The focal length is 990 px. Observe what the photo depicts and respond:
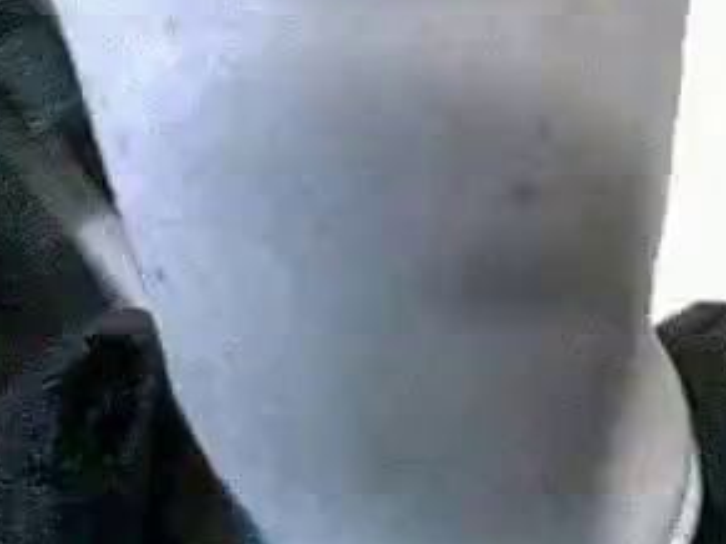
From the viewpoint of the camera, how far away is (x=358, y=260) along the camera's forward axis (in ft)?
0.214

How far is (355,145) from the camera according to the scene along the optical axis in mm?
61

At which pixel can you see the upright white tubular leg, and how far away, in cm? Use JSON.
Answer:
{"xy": [367, 158], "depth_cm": 6.2}

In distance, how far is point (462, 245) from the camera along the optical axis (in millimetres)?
65

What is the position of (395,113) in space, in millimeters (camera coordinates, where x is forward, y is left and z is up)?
(60, -2, 10)

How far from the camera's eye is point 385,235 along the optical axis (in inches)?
2.54

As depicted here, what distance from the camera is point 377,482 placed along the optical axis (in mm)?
76

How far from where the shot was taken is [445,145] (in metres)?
0.062

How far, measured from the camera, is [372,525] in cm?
7.8

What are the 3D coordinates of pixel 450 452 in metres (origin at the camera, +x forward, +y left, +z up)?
(0.074, -0.007, -0.014)

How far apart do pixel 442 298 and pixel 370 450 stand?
0.047 feet

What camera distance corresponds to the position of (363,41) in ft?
0.190
